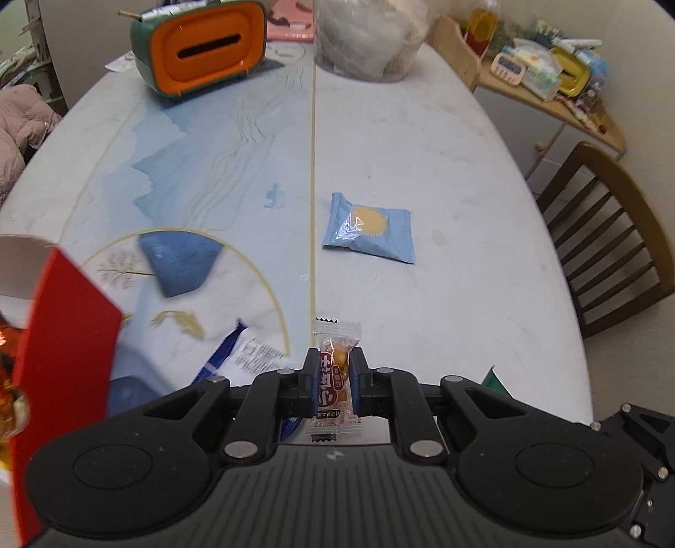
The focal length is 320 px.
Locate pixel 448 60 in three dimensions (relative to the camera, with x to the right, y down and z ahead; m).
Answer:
(0.276, -0.535, 0.589)

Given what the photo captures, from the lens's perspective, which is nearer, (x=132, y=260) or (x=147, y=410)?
(x=147, y=410)

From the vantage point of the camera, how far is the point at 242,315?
25.1cm

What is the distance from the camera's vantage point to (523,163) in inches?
27.64

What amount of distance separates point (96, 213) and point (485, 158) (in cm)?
52.0

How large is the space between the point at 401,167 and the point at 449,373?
245 millimetres

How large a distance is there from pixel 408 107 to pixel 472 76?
0.236 metres

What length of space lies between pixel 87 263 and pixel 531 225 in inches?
20.63

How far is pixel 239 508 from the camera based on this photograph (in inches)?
1.71

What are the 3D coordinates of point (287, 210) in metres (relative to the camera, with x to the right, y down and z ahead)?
(-0.046, -0.070, 0.307)

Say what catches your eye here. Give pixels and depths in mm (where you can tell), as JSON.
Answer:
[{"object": "yellow sun", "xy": [369, 232], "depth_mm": 288}, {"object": "red box", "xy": [58, 337]}, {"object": "wooden chair", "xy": [608, 235]}, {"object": "small clear-wrapped candy", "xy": [336, 371]}]

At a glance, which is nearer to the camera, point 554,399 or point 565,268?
point 554,399

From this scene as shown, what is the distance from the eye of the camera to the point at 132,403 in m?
0.201

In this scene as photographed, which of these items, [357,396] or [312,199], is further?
[312,199]

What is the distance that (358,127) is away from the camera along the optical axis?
1.285ft

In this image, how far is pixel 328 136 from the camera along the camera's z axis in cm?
37.3

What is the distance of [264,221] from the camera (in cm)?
29.8

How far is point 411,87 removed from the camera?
484mm
